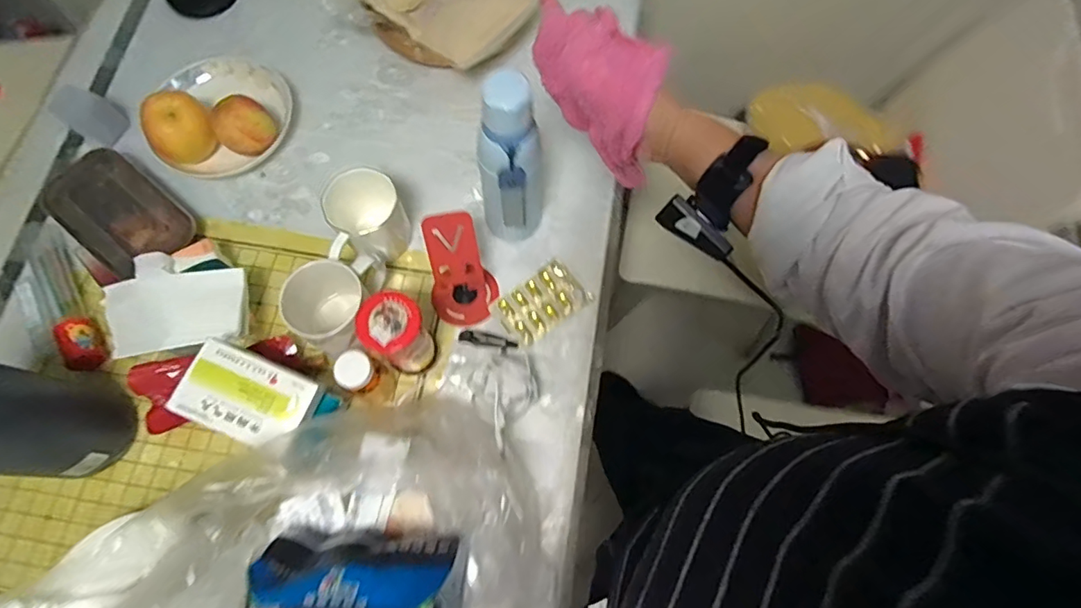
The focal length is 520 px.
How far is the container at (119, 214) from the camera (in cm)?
69.6
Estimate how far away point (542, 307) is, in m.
0.684
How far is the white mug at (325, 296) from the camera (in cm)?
63.9
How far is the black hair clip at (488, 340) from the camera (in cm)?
66.6
